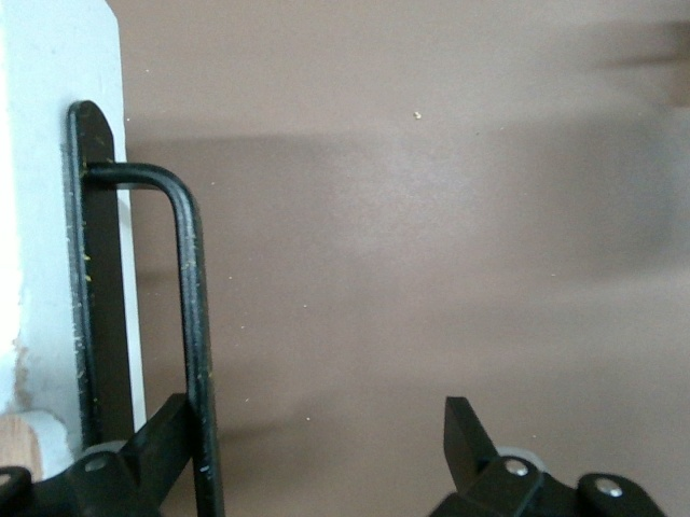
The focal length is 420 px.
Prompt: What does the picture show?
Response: A black handle on a white panel, with dark gripper fingers near it and a plain brownish surface behind.

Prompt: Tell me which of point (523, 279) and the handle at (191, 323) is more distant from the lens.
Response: point (523, 279)

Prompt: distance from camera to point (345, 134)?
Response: about 31.1 centimeters

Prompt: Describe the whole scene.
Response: A white panel with a worn black pull handle stands at the left, and one black gripper finger is right by the handle. Another black finger is at the lower right. The rest of the view is a smooth, slightly shiny brownish surface with small specks and soft shadows.

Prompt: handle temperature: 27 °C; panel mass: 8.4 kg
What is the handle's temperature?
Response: 27 °C

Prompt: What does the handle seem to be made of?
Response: Black-painted metal

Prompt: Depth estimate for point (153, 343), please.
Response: about 28.7 centimeters

